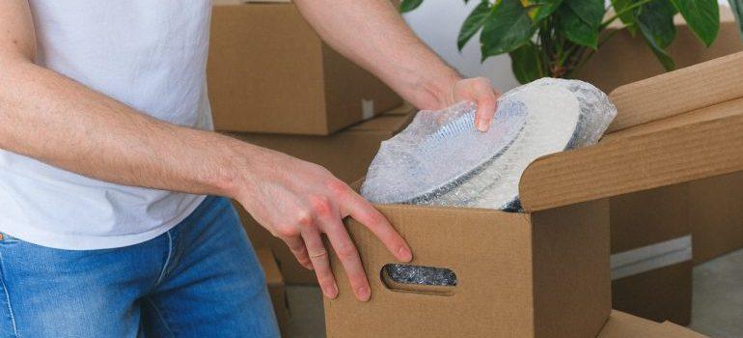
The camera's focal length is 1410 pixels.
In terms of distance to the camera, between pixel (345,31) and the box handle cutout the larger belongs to pixel (345,31).
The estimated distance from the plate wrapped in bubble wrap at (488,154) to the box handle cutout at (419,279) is 0.5 feet.
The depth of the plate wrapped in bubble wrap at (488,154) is 5.0 feet.
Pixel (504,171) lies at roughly 5.0 feet from the camera.
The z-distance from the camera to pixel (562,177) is 4.6 feet.
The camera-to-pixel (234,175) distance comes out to 5.1 feet.
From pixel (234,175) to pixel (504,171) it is 1.0 feet.
